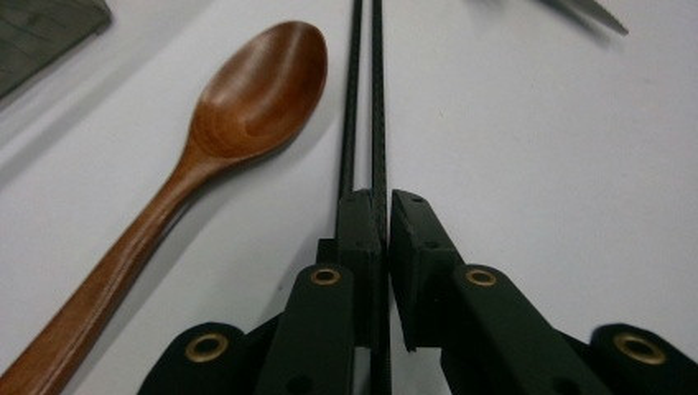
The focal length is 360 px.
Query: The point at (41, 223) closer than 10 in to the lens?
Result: yes
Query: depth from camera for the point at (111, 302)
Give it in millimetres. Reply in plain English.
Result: From where the picture was taken, the point at (111, 302) is about 102 mm away.
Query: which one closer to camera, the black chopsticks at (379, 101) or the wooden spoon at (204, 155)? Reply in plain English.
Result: From the camera's viewpoint, the closer of the black chopsticks at (379, 101) and the wooden spoon at (204, 155) is the wooden spoon.
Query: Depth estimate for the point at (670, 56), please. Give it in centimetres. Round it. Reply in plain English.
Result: The point at (670, 56) appears at a camera distance of 16 cm.
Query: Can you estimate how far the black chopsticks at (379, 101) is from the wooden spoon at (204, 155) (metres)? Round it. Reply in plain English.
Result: The black chopsticks at (379, 101) lies at a distance from the wooden spoon at (204, 155) of about 0.07 m.
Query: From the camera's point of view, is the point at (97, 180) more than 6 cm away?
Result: yes
